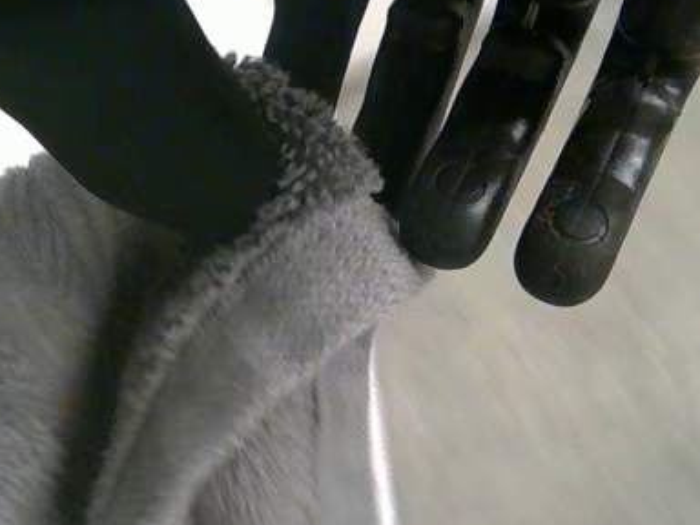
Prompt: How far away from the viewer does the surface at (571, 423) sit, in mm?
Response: 640 millimeters

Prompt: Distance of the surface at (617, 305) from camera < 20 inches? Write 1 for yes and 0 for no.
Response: 0

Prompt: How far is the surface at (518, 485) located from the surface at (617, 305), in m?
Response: 0.191 meters

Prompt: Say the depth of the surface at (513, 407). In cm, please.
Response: 66.9 centimeters

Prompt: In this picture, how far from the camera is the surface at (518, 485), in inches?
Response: 25.0 inches

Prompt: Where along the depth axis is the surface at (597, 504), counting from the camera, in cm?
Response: 60.2 centimeters

